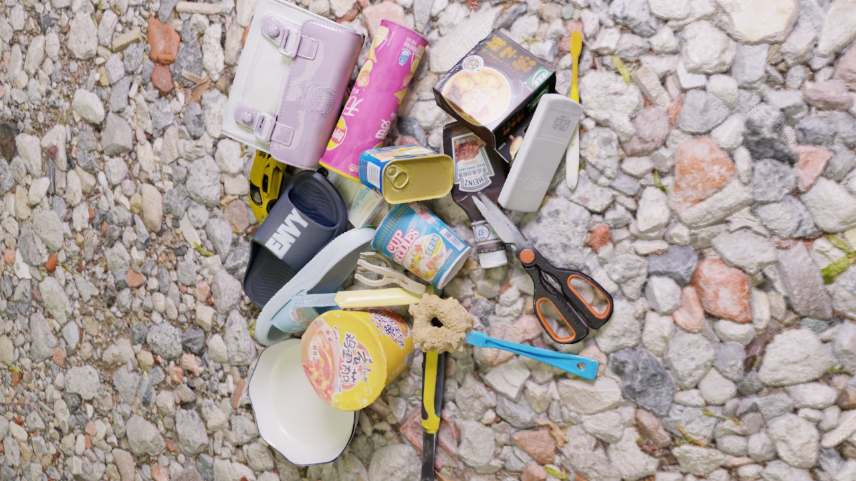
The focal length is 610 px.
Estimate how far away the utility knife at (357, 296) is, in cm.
84.6
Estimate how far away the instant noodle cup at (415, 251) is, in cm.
82.4
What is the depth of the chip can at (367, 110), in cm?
82.9
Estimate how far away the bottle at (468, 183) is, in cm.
80.2
